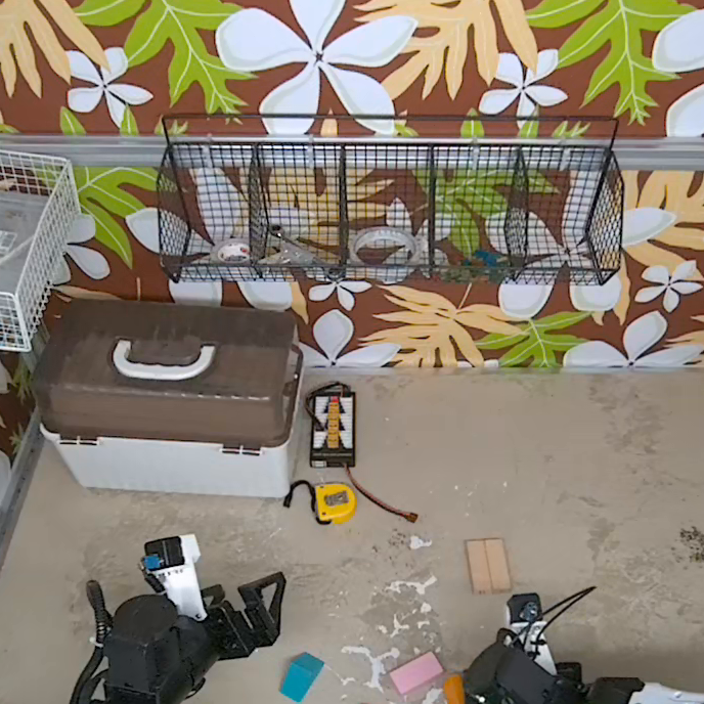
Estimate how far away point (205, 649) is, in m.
0.756
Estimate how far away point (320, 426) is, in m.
1.132
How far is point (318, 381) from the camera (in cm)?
121.0
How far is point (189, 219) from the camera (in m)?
1.008
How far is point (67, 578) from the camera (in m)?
0.993
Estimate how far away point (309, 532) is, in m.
1.042
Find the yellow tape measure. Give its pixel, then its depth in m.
(336, 503), 1.044 m
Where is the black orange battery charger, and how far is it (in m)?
(332, 414), 1.151 m
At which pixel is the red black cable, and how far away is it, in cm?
(412, 517), 105.5 cm
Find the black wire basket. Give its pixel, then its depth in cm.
(346, 199), 98.6 cm
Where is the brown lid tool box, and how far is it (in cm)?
(132, 395), 91.6 cm
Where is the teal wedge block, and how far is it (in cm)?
(298, 675), 88.9 cm
